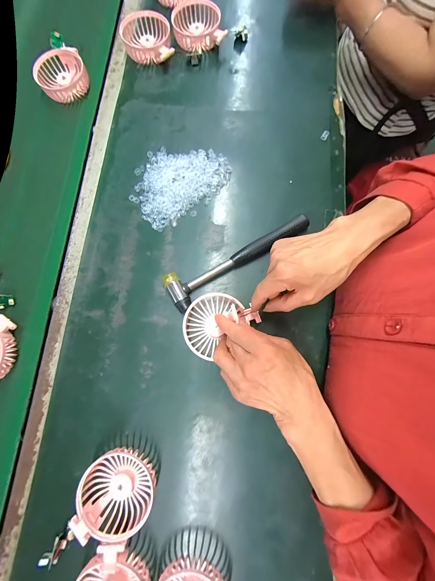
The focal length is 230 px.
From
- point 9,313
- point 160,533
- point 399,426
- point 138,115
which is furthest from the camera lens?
point 138,115

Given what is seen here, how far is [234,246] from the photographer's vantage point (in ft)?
1.18

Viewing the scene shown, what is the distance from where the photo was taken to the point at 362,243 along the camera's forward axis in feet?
0.77

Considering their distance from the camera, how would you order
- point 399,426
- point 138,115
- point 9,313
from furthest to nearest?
point 138,115 > point 9,313 > point 399,426

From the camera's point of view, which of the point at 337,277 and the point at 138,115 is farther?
the point at 138,115

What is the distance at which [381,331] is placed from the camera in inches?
8.89

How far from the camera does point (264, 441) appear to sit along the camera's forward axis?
0.31 meters

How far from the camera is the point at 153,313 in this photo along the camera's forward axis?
0.35 metres

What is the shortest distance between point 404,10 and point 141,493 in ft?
2.81

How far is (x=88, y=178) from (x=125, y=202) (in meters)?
0.09

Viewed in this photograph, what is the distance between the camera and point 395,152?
0.63 metres

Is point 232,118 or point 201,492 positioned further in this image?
point 232,118

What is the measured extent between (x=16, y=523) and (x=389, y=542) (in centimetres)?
42.7

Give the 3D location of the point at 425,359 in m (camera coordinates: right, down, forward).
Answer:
(0.169, 0.056, 0.186)

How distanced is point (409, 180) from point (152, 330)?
0.37 metres

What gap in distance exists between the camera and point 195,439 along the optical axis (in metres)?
0.32

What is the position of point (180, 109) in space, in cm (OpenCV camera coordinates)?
(-6.8, -33.1, 41.8)

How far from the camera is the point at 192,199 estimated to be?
1.229 ft

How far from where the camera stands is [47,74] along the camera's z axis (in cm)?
41.2

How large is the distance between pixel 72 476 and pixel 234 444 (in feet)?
0.72

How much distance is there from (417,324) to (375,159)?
66.7 centimetres

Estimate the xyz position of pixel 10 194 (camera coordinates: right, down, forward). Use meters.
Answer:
(-0.359, -0.167, 0.397)

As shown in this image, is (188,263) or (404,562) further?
(188,263)
